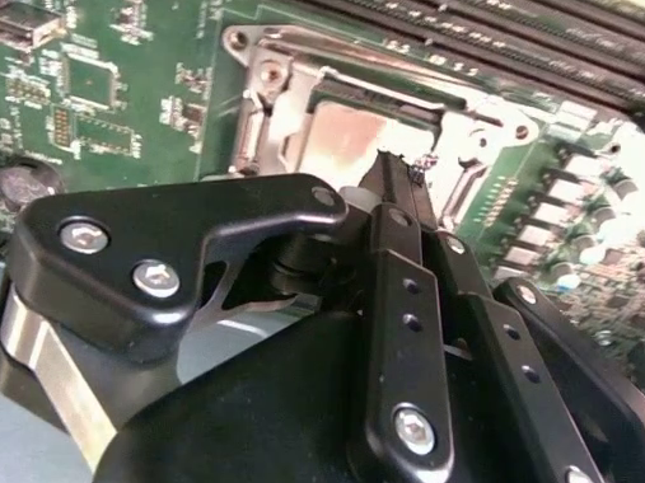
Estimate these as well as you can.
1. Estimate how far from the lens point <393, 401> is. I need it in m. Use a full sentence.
Point <393, 401> has a depth from the camera of 0.066 m.
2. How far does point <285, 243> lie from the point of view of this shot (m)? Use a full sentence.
The distance between the lens and point <285, 243> is 0.107 m.
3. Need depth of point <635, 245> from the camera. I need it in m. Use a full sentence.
In camera coordinates, point <635, 245> has a depth of 0.183 m.
